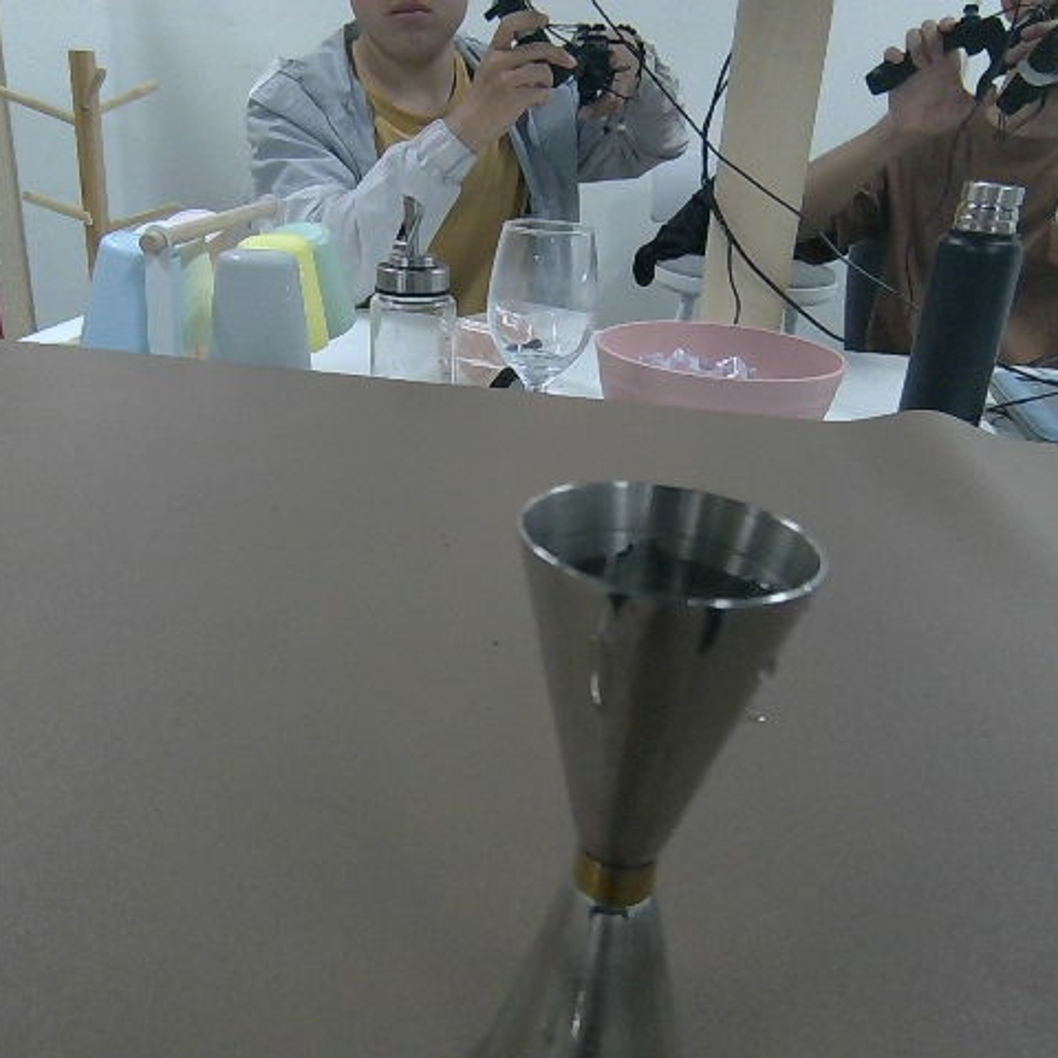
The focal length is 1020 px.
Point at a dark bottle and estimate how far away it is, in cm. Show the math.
Pixel: (962, 298)
Endpoints: (929, 289), (1008, 308)
Size in pixels = √((1008 − 929)² + (308 − 289)²) = 81 px
True size ≈ 6.6 cm
Distance = focal length × true size ÷ size in pixels = 1020 × 6.6 ÷ 81 = 83.1 cm
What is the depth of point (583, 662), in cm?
15.0
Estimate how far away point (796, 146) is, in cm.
110.9
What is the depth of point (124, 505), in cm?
44.9
